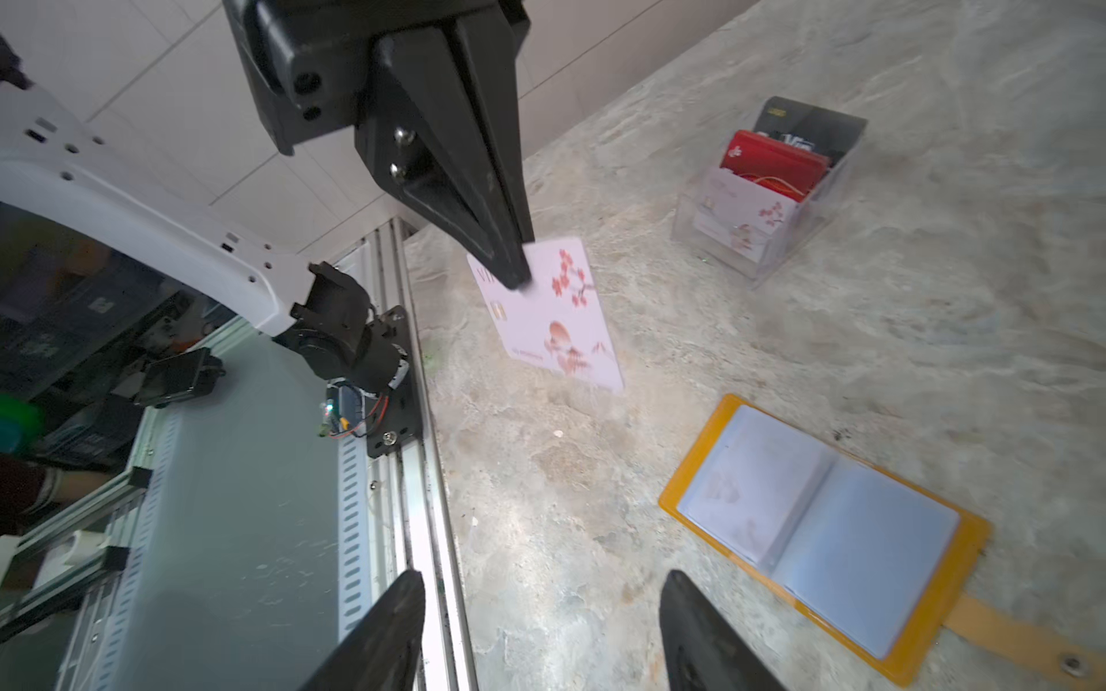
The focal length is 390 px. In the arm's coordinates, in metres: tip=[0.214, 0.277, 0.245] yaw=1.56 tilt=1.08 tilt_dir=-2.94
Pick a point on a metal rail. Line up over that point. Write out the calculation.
Metal rail: at (419, 478)
Where the gripper would land: (651, 622)
Gap right in the picture ≈ -0.219 m
Gap up in the picture ≈ 0.126 m
Picture right, in the arm's axes = (cos(yaw), sin(yaw)) = (cos(1.56), sin(1.56)) = (0.011, 1.000)
Picture up, in the arm's axes = (-sin(yaw), cos(yaw)) = (-1.000, 0.011)
Move = gap right * picture right + gap up * picture up = -0.219 * (0.011, 1.000) + 0.126 * (-1.000, 0.011) = (-0.128, -0.218) m
Target = tip + move = (0.214, 0.277) + (-0.128, -0.218) = (0.086, 0.059) m
Length of the move = sqrt((-0.128)^2 + (-0.218)^2) = 0.253 m
Lined up to begin with (within 0.02 m)? 0.253 >= 0.02, so no
